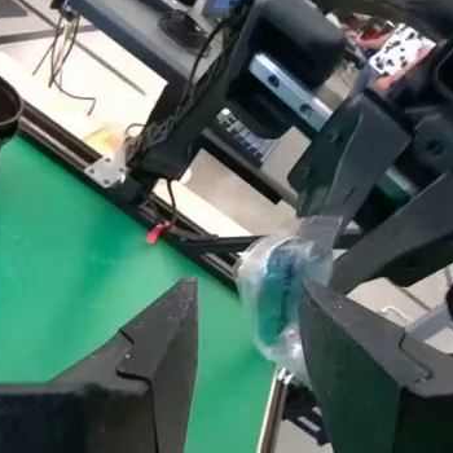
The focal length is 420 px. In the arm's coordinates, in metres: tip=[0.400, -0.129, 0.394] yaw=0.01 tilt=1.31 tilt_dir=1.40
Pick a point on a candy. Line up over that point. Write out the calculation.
Candy: at (277, 284)
Where the gripper would land: below the image
Offset right in the image ≈ 0.017 m
Offset up in the image ≈ 0.019 m
Image right, in the arm's axes = (cos(yaw), sin(yaw)) = (cos(0.01), sin(0.01)) = (1.000, 0.010)
Image up, in the arm's axes = (-sin(yaw), cos(yaw)) = (-0.010, 1.000)
Move = offset right × image right + offset up × image up = 0.017 × (1.000, 0.010) + 0.019 × (-0.010, 1.000) = (0.017, 0.019) m
New position = tip + move = (0.400, -0.129) + (0.017, 0.019) = (0.417, -0.110) m
Length of the move = √(0.017² + 0.019²) = 0.025 m
Already lined up (within 0.02 m)? 0.025 ≥ 0.02, so no
